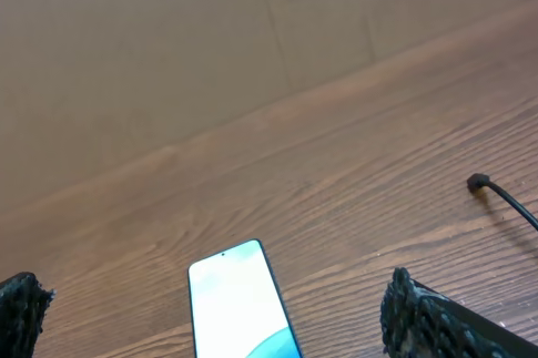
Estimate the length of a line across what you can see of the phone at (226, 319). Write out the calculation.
Physical span ≈ 7.3 cm
Edges: (193, 331), (281, 300)
Apparent span = √((281 - 193)² + (331 - 300)²) = 93 px
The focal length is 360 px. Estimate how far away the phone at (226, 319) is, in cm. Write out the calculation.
Depth = focal length · physical span / apparent span = 360 · 7.3 / 93 = 28.3 cm
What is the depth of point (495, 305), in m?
0.226
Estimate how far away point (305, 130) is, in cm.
49.7
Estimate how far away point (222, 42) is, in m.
0.566
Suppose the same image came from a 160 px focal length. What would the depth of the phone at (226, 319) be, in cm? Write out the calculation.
Depth = focal length · physical span / apparent span = 160 · 7.3 / 93 = 12.6 cm
